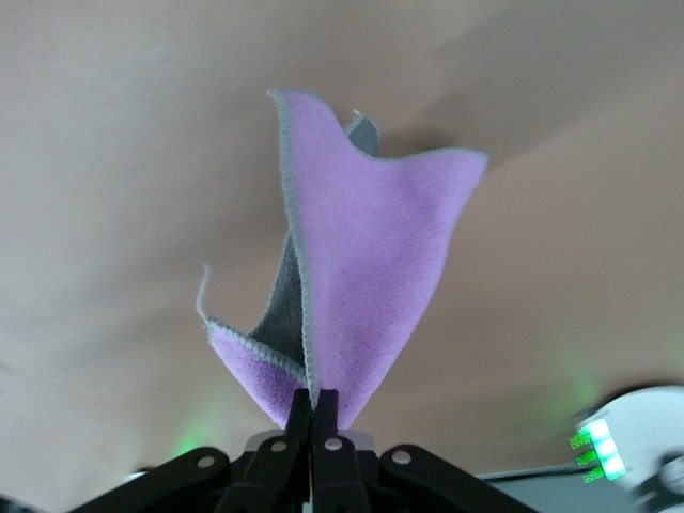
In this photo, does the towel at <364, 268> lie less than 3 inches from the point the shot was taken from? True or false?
False
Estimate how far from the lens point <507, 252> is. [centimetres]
Roughly 44.3 centimetres
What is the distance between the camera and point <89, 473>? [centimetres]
Roughly 105.4 centimetres
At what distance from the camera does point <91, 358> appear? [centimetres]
Roughly 66.8 centimetres
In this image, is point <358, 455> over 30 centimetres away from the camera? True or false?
False
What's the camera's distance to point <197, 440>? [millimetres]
Roughly 843 millimetres
